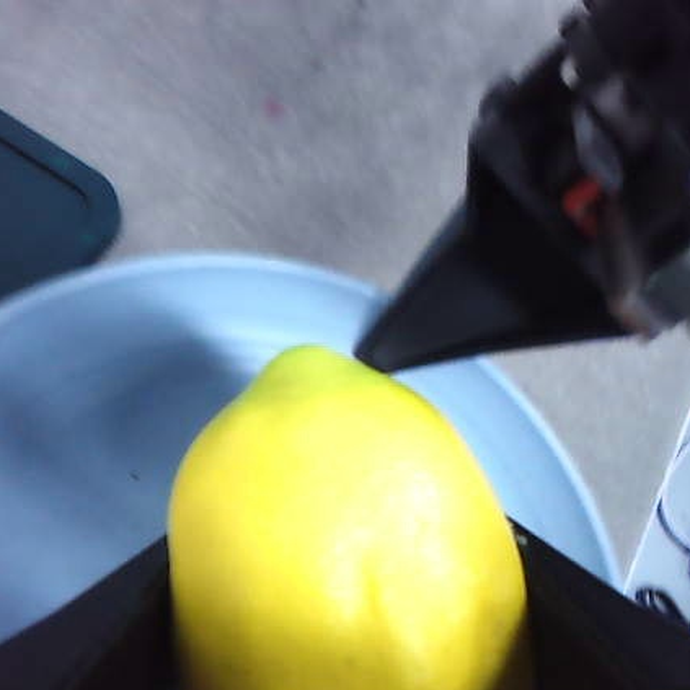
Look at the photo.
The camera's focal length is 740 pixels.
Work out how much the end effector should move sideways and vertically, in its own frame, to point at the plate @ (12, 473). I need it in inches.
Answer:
Left 4.1 in / down 1.3 in
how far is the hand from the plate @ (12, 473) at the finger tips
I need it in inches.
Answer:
Roughly 5.7 in
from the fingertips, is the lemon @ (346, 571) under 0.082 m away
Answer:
Yes
